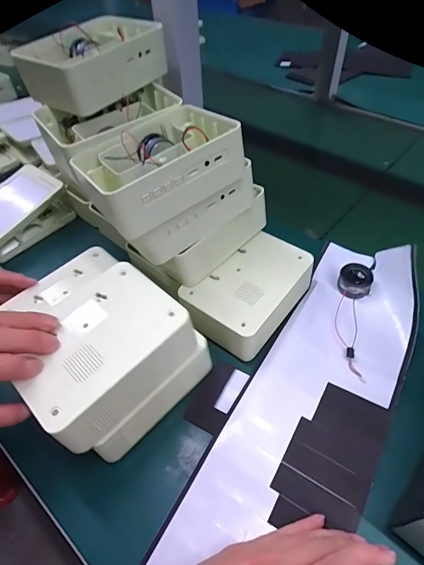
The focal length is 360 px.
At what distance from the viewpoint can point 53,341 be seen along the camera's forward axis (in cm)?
30.2

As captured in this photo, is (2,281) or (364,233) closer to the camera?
(2,281)

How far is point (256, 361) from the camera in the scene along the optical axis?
0.398m

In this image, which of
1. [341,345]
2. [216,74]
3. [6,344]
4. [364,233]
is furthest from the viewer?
[216,74]

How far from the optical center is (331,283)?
0.453 meters

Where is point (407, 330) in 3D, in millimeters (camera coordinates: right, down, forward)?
(217, 53, 400)

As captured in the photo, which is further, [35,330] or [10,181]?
[10,181]

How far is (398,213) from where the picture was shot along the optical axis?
1.807 ft

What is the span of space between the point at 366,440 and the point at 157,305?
0.235 meters

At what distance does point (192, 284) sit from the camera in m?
0.404

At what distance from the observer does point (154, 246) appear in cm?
34.7

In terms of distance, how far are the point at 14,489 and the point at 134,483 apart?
867 mm

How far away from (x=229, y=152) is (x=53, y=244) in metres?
0.355

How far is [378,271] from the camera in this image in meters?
0.449

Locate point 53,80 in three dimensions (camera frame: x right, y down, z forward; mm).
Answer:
(-153, -196, 349)

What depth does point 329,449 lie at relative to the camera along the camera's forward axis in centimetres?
33.9

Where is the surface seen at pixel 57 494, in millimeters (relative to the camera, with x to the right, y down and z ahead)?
(-127, 175, 299)

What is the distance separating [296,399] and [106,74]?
386mm

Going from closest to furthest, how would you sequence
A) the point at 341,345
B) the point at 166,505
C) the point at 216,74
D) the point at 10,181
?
1. the point at 166,505
2. the point at 341,345
3. the point at 10,181
4. the point at 216,74

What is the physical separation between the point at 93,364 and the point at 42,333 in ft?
0.164

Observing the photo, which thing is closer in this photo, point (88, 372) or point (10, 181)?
point (88, 372)

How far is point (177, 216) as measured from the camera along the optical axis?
13.41 inches

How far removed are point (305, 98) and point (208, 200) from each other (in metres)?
0.589
